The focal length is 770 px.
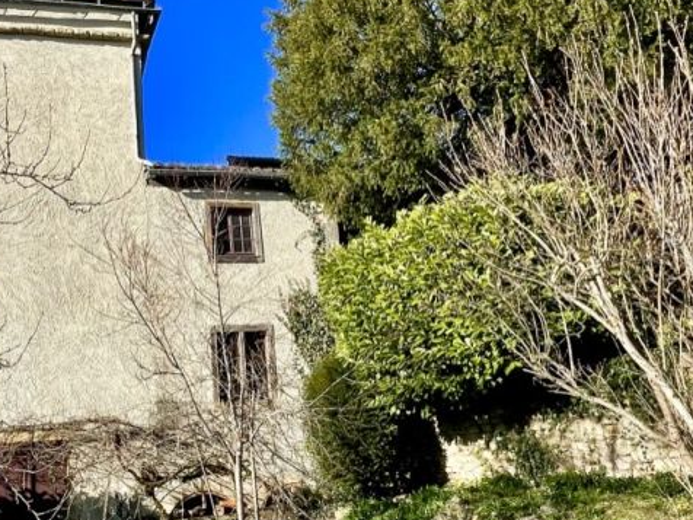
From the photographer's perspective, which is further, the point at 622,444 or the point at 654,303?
the point at 622,444

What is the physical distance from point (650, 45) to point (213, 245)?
291 inches

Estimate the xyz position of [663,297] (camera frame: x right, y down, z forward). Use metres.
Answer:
(3.12, 0.37, 7.81)

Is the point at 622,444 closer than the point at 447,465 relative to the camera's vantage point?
Yes

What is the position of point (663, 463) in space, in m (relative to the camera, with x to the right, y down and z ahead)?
(3.69, 2.38, 9.26)

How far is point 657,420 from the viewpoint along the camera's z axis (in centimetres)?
749

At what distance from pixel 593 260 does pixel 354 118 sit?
23.9 feet

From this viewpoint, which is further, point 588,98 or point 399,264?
point 399,264

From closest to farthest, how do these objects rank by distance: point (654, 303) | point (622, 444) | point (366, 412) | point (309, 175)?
point (654, 303), point (622, 444), point (366, 412), point (309, 175)

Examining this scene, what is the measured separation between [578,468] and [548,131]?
186 inches

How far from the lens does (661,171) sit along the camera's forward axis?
23.4ft

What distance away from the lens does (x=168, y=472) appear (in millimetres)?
12951

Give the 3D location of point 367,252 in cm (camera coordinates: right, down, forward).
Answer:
(33, -12, 1254)

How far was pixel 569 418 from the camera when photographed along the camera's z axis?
35.2 ft

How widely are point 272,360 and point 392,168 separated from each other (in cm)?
413

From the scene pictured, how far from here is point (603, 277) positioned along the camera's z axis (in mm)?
7355

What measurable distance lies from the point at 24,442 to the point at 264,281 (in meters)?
5.04

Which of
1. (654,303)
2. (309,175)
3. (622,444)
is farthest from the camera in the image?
(309,175)

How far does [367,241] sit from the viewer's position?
12659 mm

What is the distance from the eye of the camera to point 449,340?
11025 mm

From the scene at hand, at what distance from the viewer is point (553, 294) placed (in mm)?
8661

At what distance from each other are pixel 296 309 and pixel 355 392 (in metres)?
2.85

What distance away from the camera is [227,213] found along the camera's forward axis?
14968mm
